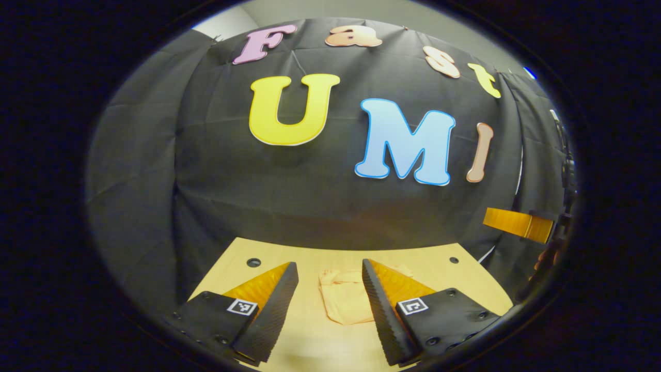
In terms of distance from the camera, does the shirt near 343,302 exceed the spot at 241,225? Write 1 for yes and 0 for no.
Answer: 0
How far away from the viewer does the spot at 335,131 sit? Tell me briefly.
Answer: The spot at 335,131 is at a depth of 0.624 metres.
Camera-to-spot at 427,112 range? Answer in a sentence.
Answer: In camera coordinates, the spot at 427,112 has a depth of 0.547 metres.
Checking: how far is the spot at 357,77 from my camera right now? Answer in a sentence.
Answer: The distance from the camera to the spot at 357,77 is 0.543 metres.
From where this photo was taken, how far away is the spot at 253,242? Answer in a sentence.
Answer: The z-distance from the camera to the spot at 253,242 is 0.745 metres.
